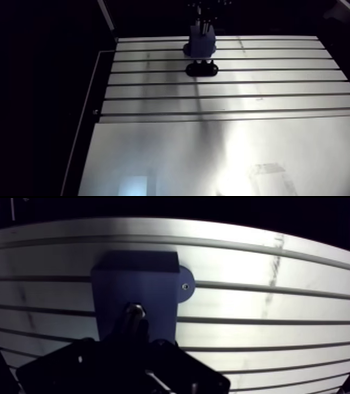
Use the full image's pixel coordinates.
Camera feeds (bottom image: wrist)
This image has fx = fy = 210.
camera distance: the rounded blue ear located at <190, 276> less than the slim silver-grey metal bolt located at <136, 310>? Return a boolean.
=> False
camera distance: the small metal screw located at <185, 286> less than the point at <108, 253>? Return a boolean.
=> False
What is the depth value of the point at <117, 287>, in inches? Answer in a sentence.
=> The z-distance from the camera to the point at <117, 287> is 6.6 in.
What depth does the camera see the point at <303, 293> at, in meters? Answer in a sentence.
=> From where the picture was taken, the point at <303, 293> is about 0.255 m away.
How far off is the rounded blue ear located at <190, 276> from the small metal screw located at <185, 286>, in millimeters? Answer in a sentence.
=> The small metal screw located at <185, 286> and the rounded blue ear located at <190, 276> are 15 mm apart.
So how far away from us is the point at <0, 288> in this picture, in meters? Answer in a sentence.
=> The z-distance from the camera to the point at <0, 288> is 0.236 m.
